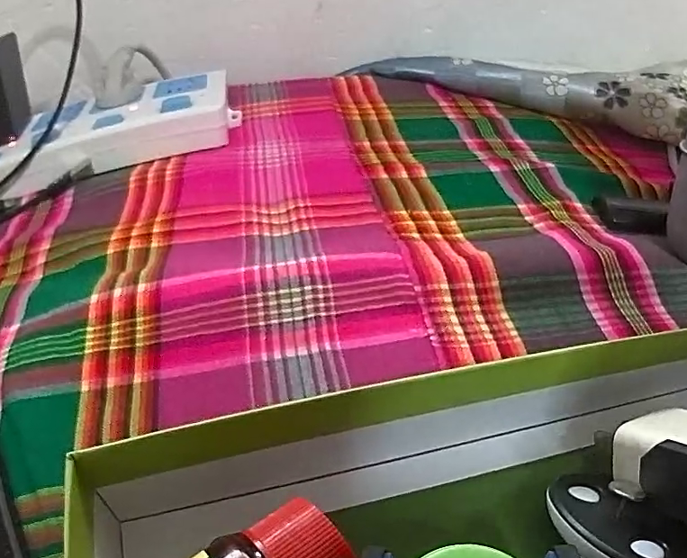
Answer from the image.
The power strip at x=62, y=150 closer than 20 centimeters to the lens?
No.
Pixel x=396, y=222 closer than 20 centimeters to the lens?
No.
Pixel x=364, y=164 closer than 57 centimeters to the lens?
Yes.
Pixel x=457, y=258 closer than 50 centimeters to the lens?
Yes.
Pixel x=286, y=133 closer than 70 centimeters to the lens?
Yes.
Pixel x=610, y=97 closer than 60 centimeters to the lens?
Yes.
